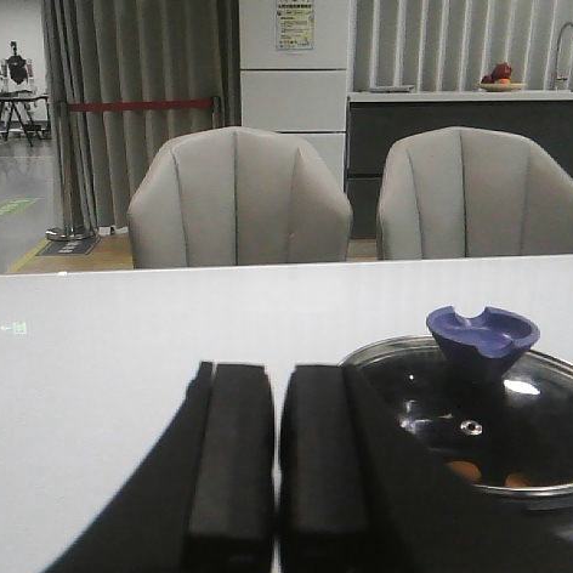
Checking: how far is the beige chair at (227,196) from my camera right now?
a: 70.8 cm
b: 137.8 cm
b
